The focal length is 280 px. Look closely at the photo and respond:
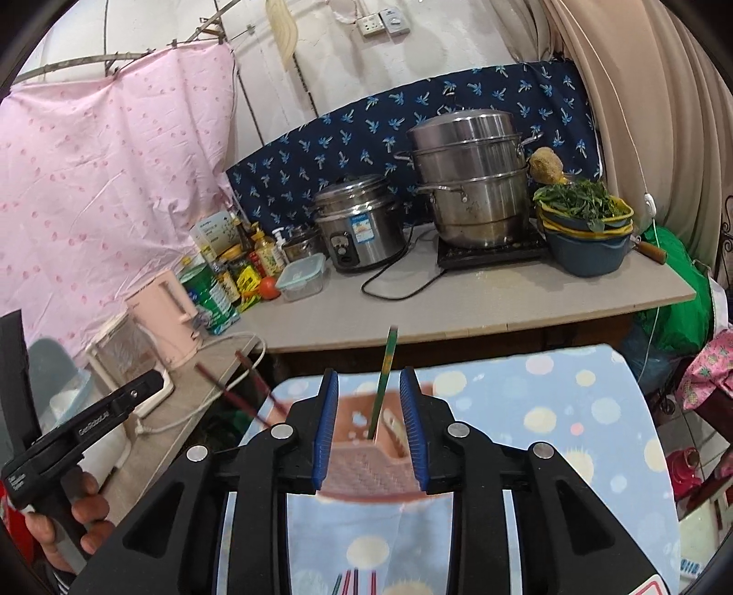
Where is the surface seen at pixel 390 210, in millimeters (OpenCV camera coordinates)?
(63, -278, 782)

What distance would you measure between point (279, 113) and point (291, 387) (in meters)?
1.084

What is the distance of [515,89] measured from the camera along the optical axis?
0.627m

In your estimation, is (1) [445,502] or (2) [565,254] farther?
(2) [565,254]

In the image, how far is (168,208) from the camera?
810mm

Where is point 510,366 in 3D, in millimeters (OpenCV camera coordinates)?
(231, 97, 415)

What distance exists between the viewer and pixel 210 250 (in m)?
0.881

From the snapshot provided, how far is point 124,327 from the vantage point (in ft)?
1.940

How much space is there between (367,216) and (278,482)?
2.450 feet

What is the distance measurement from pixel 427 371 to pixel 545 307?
25.4 cm

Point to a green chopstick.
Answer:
(383, 380)

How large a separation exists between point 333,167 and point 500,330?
0.822m

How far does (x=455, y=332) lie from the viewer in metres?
0.497

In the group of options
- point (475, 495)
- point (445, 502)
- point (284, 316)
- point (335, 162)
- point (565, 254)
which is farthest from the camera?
point (335, 162)

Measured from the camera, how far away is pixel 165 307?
0.611 metres

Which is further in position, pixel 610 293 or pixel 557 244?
pixel 557 244

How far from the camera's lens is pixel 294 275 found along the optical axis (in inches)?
32.26

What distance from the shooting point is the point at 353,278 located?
836 mm
